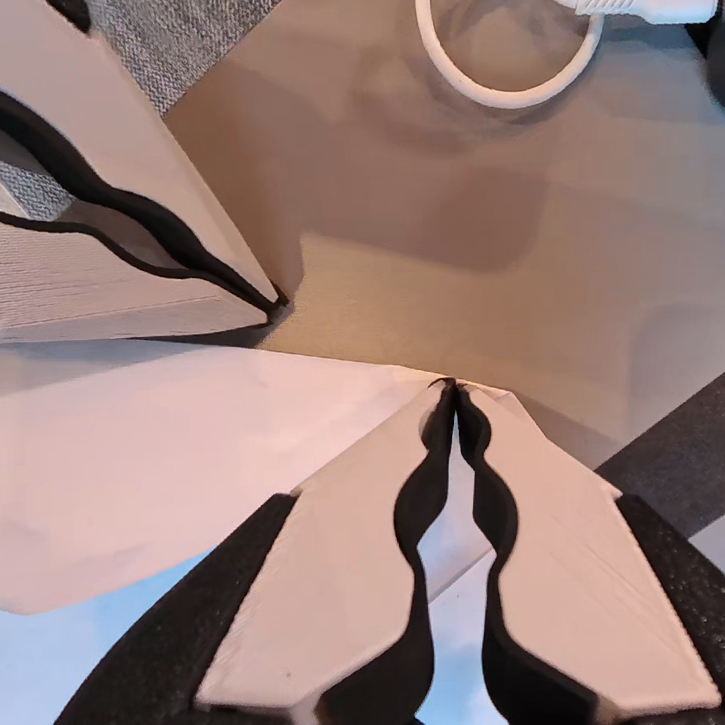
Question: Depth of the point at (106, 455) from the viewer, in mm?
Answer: 160 mm.

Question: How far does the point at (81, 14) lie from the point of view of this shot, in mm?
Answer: 117 mm.

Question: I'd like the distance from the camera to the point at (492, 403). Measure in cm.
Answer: 12.0 cm.

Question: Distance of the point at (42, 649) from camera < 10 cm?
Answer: No.

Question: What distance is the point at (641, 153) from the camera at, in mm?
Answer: 142 mm.

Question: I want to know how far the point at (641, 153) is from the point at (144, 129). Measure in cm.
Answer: 11.6 cm.

